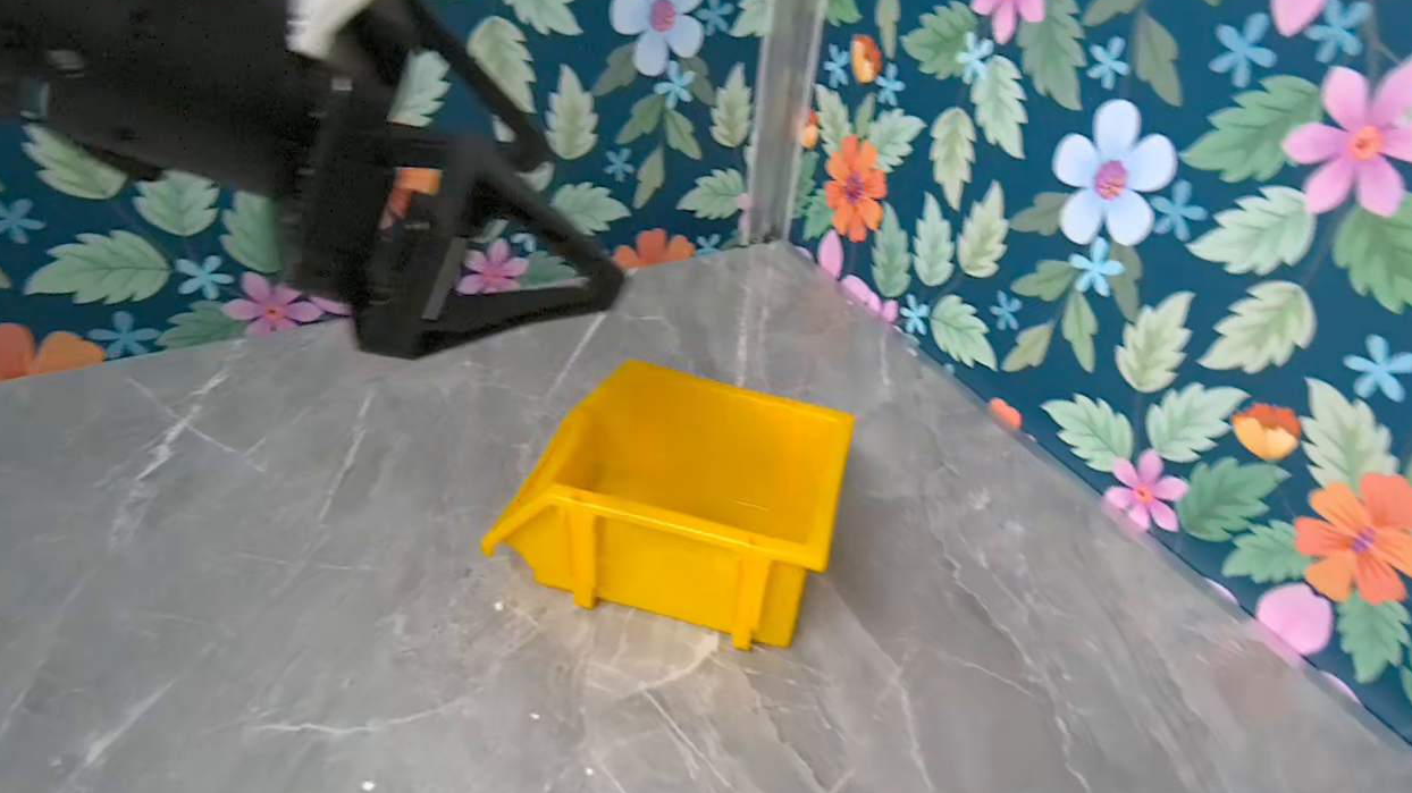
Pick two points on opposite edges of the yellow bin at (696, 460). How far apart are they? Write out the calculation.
Actual size ≈ 12.7 cm
Opposite edges: (639, 608), (700, 379)
Size in the image = sqrt((700 - 639)^2 + (608 - 379)^2) = 237 px
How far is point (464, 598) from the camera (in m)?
0.42
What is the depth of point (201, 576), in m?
0.40
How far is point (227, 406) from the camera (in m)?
0.50
